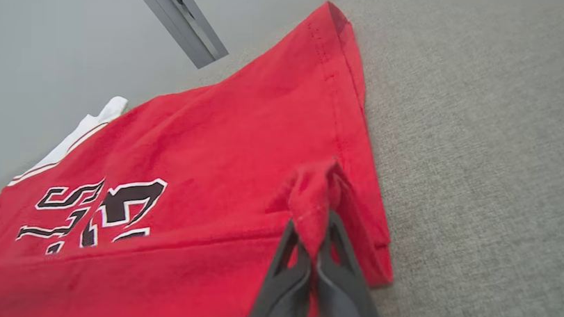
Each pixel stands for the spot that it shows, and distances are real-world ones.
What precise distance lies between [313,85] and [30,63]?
701 millimetres

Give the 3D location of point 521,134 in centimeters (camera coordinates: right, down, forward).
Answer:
(10.9, -1.1, 14.9)

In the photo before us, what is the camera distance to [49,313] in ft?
0.534

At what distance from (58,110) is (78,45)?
7.37 inches

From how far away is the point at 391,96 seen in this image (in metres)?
0.203

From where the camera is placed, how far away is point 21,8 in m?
0.617

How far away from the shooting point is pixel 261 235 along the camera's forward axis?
128 millimetres

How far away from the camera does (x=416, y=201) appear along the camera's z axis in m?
0.151

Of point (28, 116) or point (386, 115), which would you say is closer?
point (386, 115)

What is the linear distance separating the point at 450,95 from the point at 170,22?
58.7 cm

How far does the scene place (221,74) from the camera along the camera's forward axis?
35.5 centimetres

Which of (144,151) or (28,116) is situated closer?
(144,151)

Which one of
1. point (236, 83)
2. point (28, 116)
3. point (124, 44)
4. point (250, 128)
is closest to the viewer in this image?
point (250, 128)

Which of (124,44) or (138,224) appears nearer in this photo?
(138,224)

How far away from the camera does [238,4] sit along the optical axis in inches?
24.53

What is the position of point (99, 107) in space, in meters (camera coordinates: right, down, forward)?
(-0.395, -0.110, 0.773)

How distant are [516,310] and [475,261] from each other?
0.021m

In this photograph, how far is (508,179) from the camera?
0.139 m

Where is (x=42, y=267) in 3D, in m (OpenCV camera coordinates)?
(-0.109, 0.050, 0.160)

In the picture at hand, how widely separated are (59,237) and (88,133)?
0.139m

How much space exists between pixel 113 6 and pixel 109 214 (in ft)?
1.699

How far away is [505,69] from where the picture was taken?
17.8 cm

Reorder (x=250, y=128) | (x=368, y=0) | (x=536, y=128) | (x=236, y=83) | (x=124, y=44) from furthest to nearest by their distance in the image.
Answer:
(x=124, y=44)
(x=368, y=0)
(x=236, y=83)
(x=250, y=128)
(x=536, y=128)
